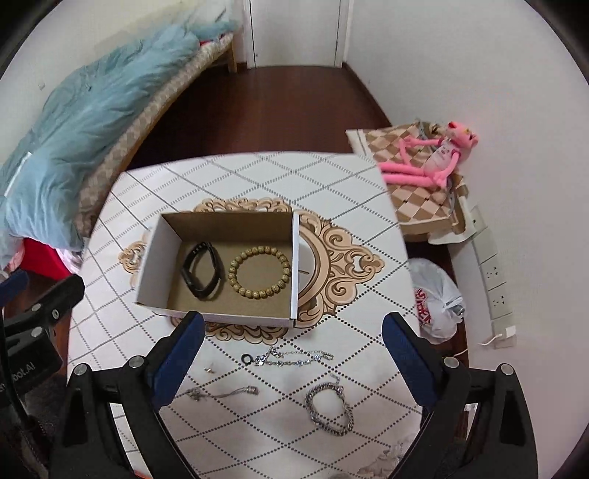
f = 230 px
Find the distance between the black wristband at <203, 271> and the camera. A rough figure will do. Answer in a sentence. The depth is 0.29 meters.
Measure the straight-line distance from the open cardboard box at <147, 273> to point <271, 110>. A rough figure will do. Tell me briefly. 1.37 meters
Between the plastic bag at <436, 299> and the pink plush toy at <442, 158>, what's the distance? A rough figure will do. Tell me briefly. Somewhere around 0.44 meters.
What's the distance between the black wristband at <203, 271> and point <251, 79>? A rough figure will do. Answer in a sentence. It's about 1.96 meters.
Distance, point <288, 58> to the tiny stud at <209, 369>? A rough figure will do. Tell me briefly. 2.45 meters or so.
I'm trying to tell which is farther from the camera, the tiny stud at <209, 369> or the pink plush toy at <442, 158>. Answer in a sentence. My answer is the pink plush toy.
